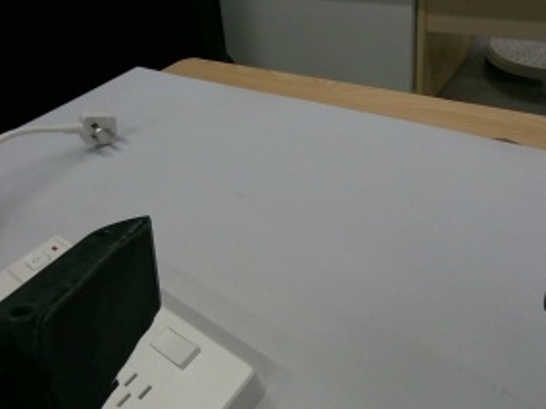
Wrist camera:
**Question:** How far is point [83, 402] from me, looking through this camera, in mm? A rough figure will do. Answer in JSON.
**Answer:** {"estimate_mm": 70}

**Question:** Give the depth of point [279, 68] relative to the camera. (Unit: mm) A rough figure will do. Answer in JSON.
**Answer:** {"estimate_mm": 1759}

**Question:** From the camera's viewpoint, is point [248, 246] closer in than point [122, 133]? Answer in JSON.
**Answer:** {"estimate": true}

